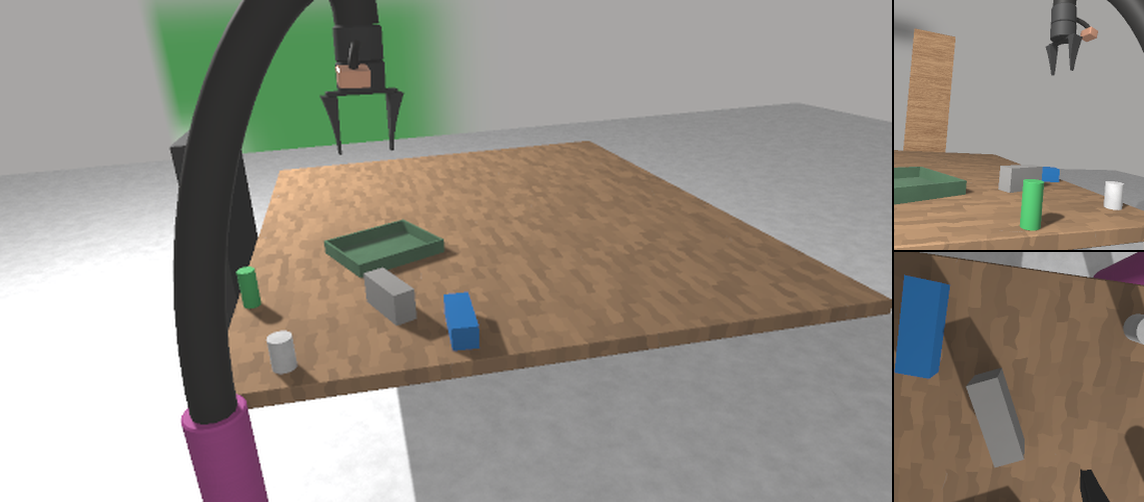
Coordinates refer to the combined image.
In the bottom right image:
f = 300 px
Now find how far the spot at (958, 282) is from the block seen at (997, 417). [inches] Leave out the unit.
7.7

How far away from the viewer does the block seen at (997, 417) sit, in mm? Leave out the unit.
402

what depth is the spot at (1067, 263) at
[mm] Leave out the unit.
991

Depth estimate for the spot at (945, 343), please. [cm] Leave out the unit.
44.3

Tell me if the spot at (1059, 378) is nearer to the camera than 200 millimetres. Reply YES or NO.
NO

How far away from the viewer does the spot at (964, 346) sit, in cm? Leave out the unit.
44.3

